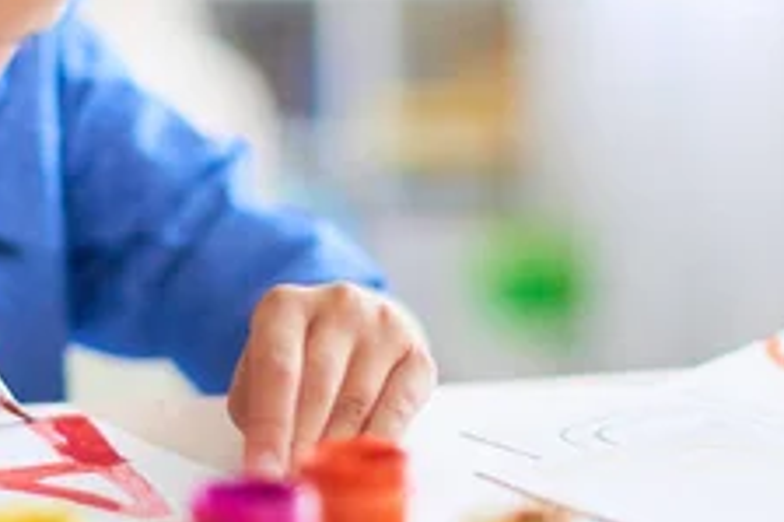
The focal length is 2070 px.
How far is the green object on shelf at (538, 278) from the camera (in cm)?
291.8
